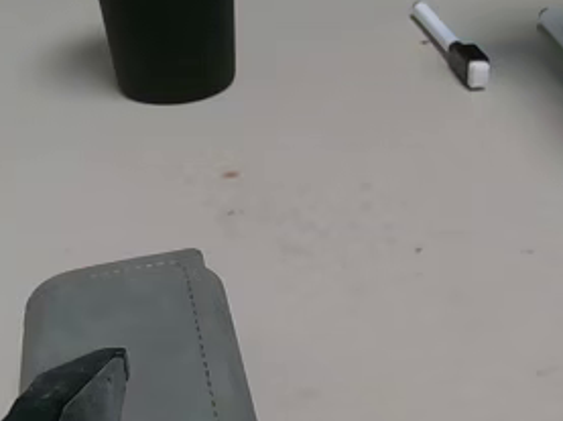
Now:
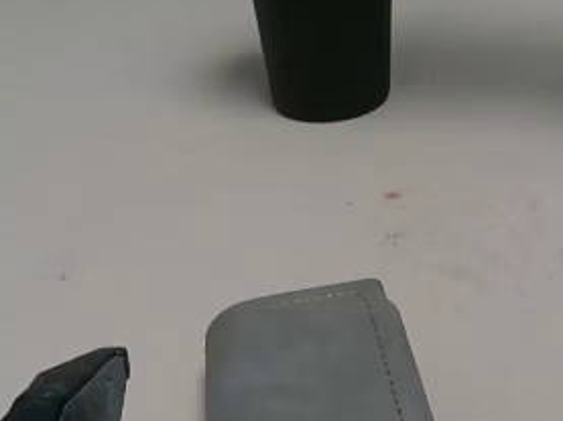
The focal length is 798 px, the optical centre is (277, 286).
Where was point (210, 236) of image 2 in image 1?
[44, 215]
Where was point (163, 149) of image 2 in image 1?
[2, 129]
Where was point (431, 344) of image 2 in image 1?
[257, 315]
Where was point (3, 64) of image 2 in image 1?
out of view
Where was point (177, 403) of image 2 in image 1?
out of view
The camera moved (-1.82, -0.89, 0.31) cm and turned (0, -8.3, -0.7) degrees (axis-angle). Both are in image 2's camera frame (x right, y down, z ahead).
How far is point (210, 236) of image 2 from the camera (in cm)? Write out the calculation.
Same point in image 1: (44, 215)
Lens distortion: small
With the camera's turn undone = (44, 215) rotated by (0, 8.3, 0.7) degrees = (166, 215)
Shift in x = 166 − 210 = -44 px
Pixels from centre = 166 − 277 = -111 px
Depth = (focal length × move right − pixels from centre × move ahead) / shift = (798 × (-1.82) − (-111) × 0.31) / (-44) = (-1452.36 − (-34.41)) / (-44) = -1417.95 / (-44) = 32.2 cm
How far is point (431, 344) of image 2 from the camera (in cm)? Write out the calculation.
Same point in image 1: (257, 315)
Lens distortion: small
With the camera's turn undone = (257, 315) rotated by (0, 8.3, 0.7) degrees = (373, 316)
Shift in x = 373 − 431 = -58 px
Pixels from centre = 373 − 277 = 96 px
Depth = (focal length × move right − pixels from centre × move ahead) / shift = (798 × (-1.82) − 96 × 0.31) / (-58) = (-1452.36 − 29.76) / (-58) = -1482.12 / (-58) = 25.6 cm
